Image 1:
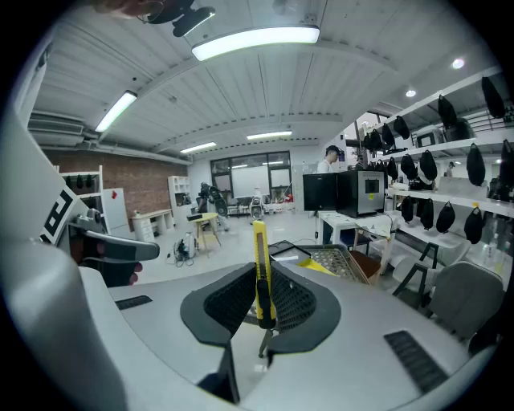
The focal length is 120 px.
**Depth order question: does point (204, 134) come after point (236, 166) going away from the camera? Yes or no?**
No.

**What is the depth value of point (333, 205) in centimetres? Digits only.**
133

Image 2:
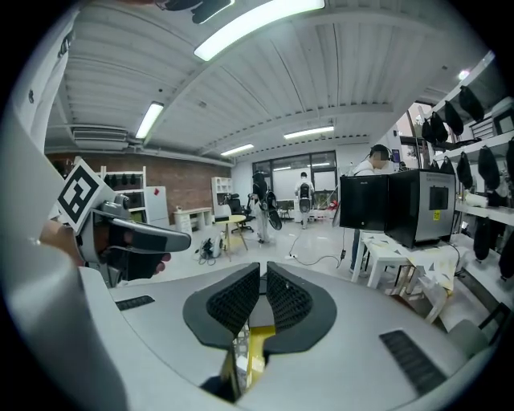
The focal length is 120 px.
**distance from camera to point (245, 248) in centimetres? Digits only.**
251

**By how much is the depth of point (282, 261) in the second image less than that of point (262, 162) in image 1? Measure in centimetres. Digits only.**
305

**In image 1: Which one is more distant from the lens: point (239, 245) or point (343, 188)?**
point (239, 245)

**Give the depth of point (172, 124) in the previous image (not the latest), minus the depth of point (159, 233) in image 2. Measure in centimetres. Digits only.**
220

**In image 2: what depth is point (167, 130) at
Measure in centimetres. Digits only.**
244

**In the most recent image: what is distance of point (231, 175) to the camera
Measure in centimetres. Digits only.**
585

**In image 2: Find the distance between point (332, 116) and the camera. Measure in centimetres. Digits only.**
202

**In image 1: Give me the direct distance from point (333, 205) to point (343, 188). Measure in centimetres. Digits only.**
25

